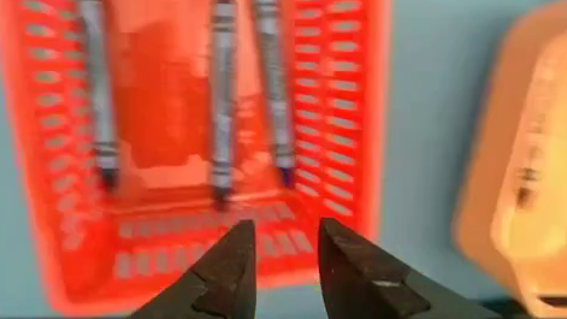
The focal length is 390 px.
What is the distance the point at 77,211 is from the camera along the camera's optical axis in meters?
0.135

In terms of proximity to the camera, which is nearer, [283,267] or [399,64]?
[283,267]

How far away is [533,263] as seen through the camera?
0.239 m

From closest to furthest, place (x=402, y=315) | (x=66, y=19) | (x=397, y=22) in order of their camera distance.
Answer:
(x=402, y=315), (x=66, y=19), (x=397, y=22)

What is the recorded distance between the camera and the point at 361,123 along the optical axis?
14.0 cm

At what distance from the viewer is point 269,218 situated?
0.175 metres

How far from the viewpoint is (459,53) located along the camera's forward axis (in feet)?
0.676

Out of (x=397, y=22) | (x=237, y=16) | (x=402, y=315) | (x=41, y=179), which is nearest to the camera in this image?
(x=402, y=315)

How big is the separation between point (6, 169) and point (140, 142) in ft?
0.182

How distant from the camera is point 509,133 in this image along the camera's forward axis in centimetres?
18.9

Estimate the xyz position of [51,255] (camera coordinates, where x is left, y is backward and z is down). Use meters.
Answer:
(0.072, -0.115, 0.030)

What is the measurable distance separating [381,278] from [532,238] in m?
0.213

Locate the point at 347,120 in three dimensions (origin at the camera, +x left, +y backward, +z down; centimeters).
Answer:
(-2.3, -14.7, -1.4)

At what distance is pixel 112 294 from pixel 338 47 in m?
0.119

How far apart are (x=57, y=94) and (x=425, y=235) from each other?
194 millimetres

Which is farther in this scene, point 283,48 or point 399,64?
point 399,64

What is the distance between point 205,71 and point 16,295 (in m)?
0.131

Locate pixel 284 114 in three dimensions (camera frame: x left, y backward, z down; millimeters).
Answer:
(0, -176, -20)

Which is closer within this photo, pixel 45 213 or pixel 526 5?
pixel 45 213

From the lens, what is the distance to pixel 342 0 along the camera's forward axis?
0.142 meters

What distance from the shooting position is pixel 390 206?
21.3 centimetres

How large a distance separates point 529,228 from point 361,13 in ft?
0.596

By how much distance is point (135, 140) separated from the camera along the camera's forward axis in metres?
0.165
